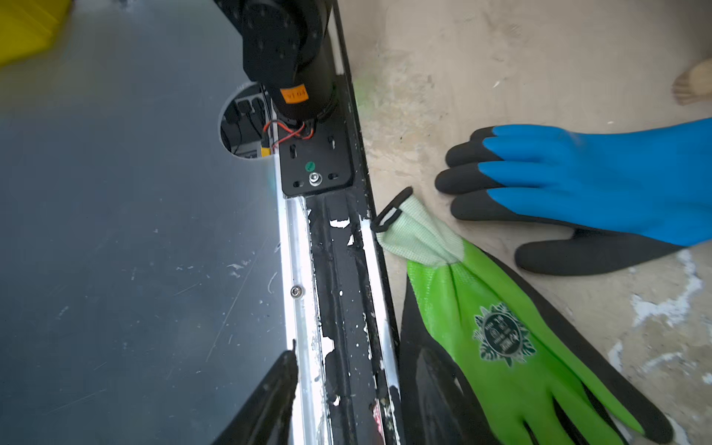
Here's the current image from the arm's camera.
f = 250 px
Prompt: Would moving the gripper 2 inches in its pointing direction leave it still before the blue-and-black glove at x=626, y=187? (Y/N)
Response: Y.

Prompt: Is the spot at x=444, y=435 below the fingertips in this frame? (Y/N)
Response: Y.

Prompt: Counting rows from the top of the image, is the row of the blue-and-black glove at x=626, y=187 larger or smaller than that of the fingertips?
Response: Smaller.

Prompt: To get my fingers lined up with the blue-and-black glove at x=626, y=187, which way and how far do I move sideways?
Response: 7.1 inches to the right.

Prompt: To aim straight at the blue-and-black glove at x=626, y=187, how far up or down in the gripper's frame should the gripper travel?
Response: 1.3 inches up.

